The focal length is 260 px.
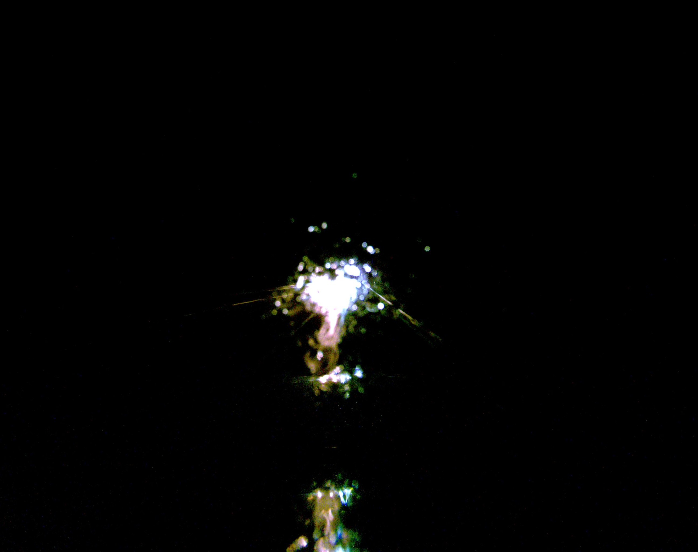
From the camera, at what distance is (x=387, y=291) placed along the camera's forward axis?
22.3m

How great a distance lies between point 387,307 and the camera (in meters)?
13.3

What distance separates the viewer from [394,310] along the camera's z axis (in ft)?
38.1

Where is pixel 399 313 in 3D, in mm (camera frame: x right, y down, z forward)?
(1846, 1571, 10549)

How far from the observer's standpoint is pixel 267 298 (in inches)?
819

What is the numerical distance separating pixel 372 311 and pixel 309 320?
4891 cm

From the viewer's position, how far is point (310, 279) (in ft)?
135

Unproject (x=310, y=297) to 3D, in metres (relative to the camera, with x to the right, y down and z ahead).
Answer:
(-5.86, 3.01, 35.36)

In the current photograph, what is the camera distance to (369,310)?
189ft

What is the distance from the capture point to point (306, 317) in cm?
987

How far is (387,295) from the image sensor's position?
19.1 meters

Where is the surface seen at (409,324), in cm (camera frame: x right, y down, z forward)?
(180, 158, 847)

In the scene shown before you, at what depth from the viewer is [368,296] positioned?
57.9 meters

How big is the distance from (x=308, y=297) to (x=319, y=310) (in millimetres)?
23452
